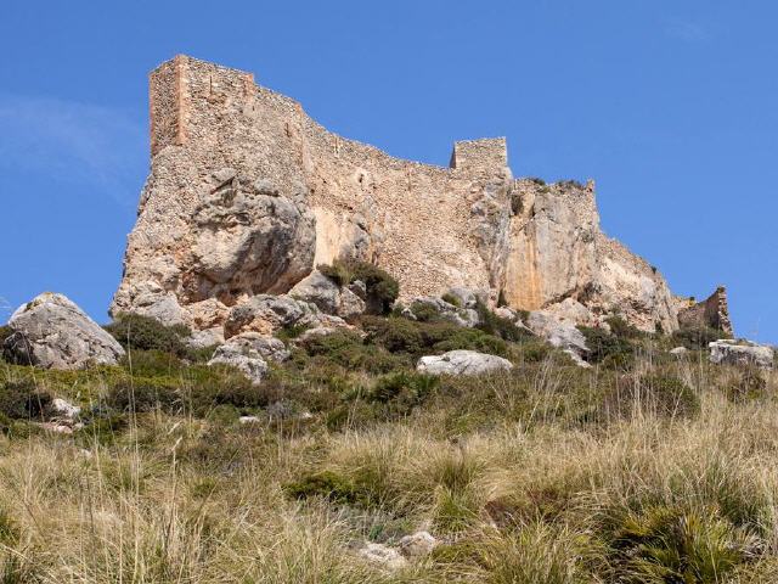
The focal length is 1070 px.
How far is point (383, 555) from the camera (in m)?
6.047
